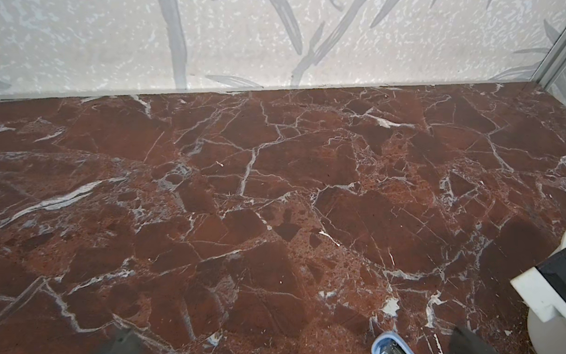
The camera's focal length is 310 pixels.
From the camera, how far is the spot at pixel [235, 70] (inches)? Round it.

21 inches.

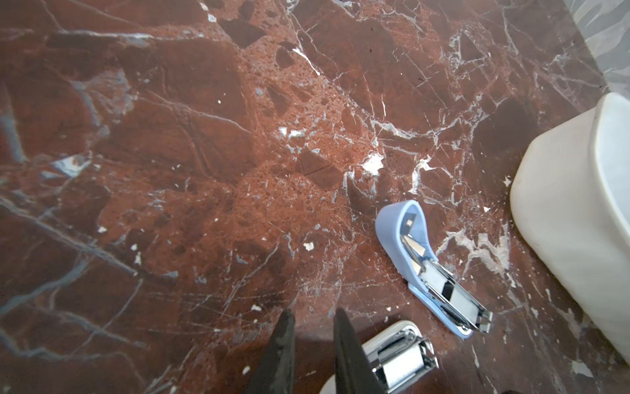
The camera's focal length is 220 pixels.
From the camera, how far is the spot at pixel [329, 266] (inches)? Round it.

5 inches.

